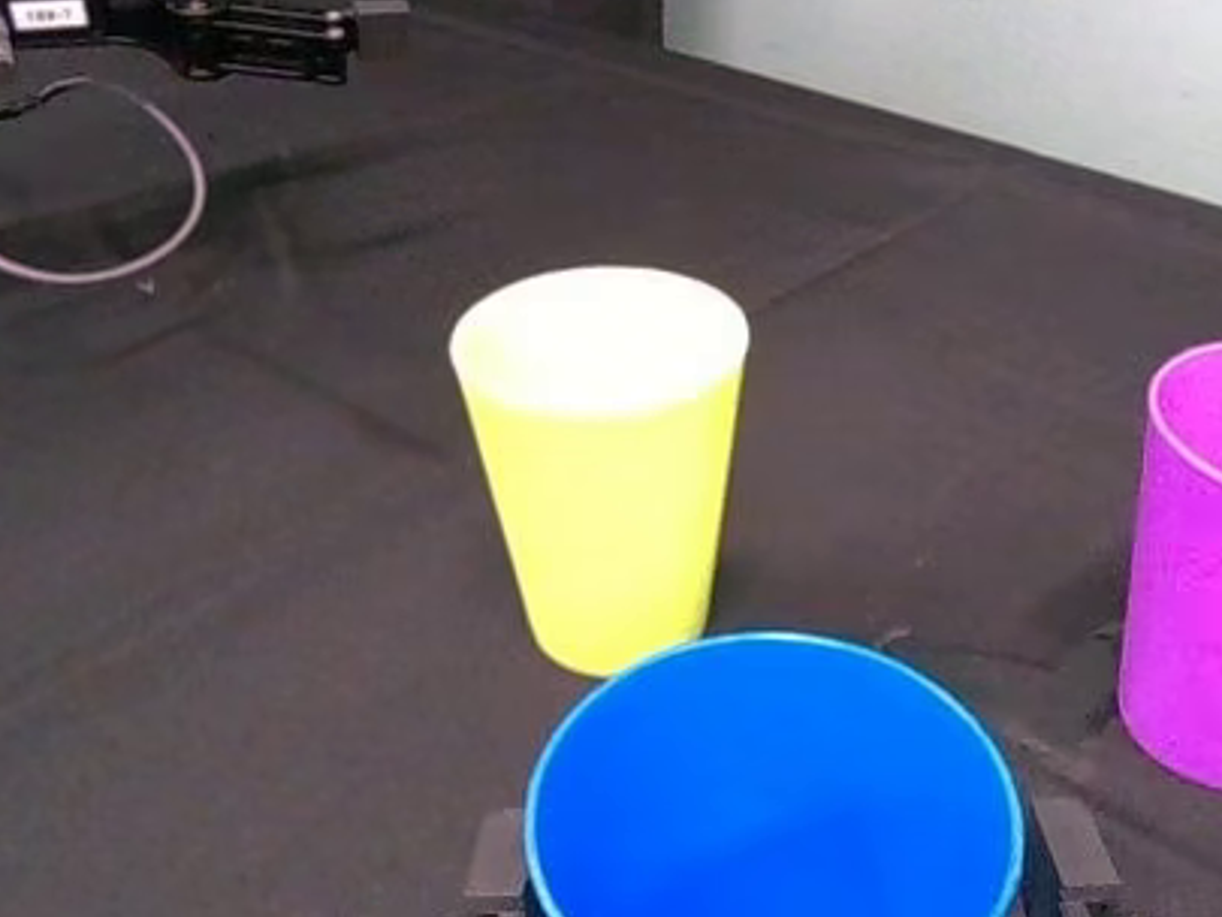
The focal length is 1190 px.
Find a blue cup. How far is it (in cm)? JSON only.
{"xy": [773, 831], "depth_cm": 19.8}
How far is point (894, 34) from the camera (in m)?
0.911
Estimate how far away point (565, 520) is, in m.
0.251
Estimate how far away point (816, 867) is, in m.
0.199
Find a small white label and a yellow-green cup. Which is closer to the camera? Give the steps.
Small white label: pixel (37, 16), depth ~ 37.0 cm
Yellow-green cup: pixel (598, 372), depth ~ 28.7 cm
Depths: 28.7 < 37.0
Closer: yellow-green cup
